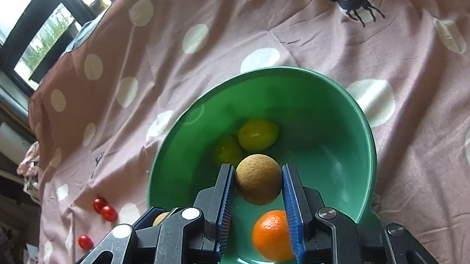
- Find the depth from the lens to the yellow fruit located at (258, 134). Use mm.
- Close to 249 millimetres.
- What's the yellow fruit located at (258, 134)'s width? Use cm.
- Around 4.7 centimetres across.
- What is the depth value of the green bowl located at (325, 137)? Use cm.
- 22.5 centimetres from the camera.
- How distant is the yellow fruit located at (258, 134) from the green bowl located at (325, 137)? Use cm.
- About 7.1 centimetres apart.
